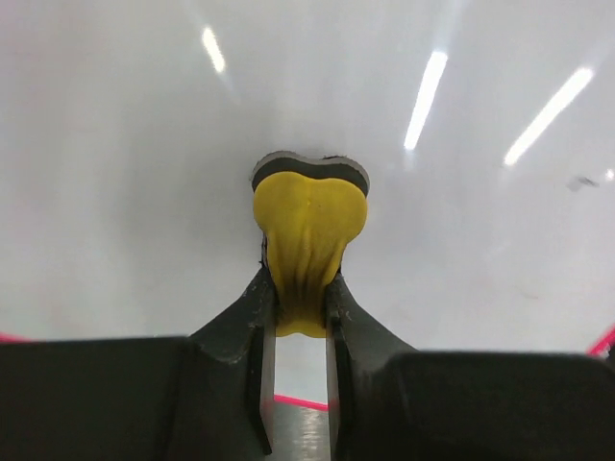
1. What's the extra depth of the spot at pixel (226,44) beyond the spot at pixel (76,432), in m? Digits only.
0.109
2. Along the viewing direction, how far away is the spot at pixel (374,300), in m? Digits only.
0.206
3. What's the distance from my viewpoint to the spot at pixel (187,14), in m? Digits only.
0.132
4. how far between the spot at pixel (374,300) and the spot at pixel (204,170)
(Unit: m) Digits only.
0.113
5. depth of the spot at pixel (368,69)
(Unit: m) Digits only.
0.150
